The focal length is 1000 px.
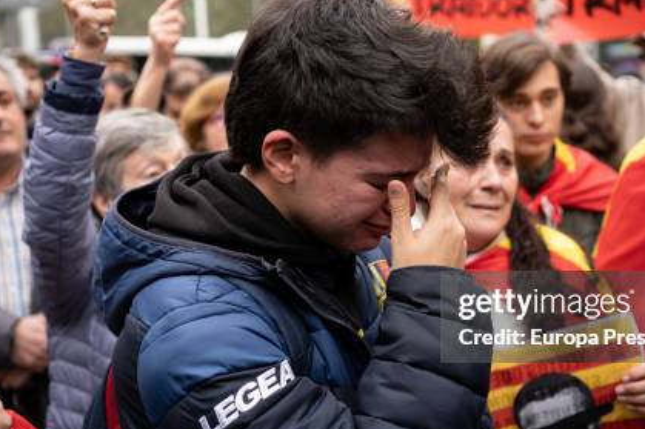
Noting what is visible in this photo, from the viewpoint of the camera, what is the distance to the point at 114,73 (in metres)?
8.07

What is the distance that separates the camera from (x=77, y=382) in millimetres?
2824

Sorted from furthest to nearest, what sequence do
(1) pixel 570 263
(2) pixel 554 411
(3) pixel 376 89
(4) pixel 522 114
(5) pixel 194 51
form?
(5) pixel 194 51 → (4) pixel 522 114 → (1) pixel 570 263 → (2) pixel 554 411 → (3) pixel 376 89

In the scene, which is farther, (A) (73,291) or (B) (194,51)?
(B) (194,51)

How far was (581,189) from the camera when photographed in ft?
12.4

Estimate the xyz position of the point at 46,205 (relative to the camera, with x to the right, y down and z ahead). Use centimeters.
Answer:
(-73, -2, 268)

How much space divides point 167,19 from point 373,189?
6.52 ft

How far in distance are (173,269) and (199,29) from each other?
35.8 meters

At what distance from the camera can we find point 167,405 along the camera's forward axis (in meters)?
1.38

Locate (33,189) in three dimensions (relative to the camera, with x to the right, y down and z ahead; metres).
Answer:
(-0.77, -0.07, 2.68)

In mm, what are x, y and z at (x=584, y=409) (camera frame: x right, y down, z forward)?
(570, 426, 2155)

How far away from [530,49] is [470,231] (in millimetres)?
1363

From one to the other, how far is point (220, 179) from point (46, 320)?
1.51 m

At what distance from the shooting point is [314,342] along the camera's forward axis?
4.97ft

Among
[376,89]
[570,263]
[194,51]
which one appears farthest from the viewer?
[194,51]

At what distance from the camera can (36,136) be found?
2661mm

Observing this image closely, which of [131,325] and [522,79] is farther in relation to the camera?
[522,79]

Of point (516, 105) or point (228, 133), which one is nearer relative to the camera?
point (228, 133)

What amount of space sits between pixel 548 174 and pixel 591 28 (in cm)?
158

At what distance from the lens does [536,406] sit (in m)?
2.15

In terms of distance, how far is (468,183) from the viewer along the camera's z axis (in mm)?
2621

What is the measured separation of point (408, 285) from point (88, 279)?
1.60 metres

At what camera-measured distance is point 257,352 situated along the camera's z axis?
54.3 inches
